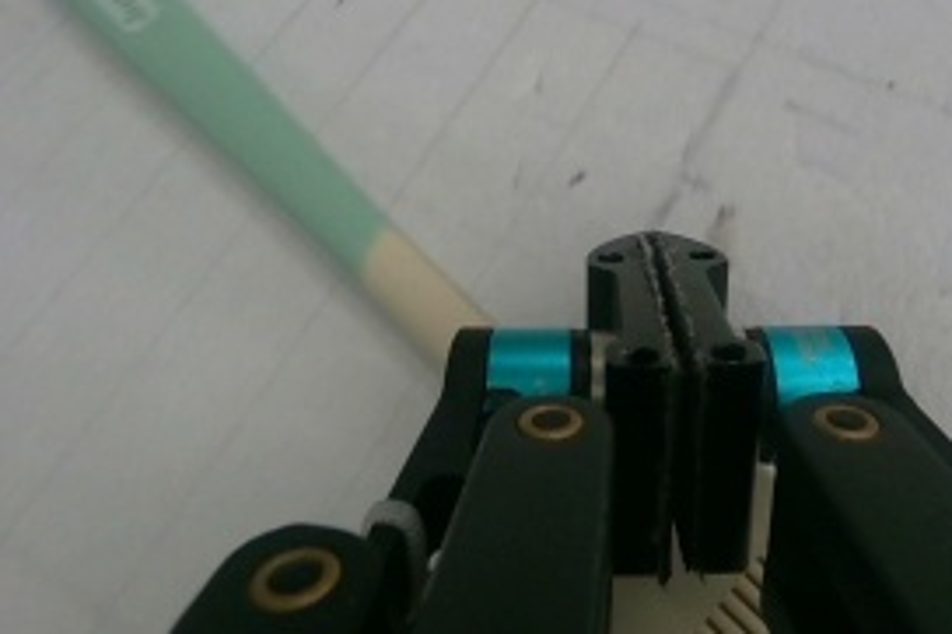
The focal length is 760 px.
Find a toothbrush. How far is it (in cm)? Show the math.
Pixel: (222, 99)
Endpoints: (222, 153), (277, 99)
Span in pixels = √((277 − 222)² + (153 − 99)²) = 77 px
True span ≈ 1.3 cm
Distance = focal length × true span ÷ span in pixels = 760 × 1.3 ÷ 77 = 12.8 cm
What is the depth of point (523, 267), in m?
0.12
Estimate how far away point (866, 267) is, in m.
0.12
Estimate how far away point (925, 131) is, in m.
0.12
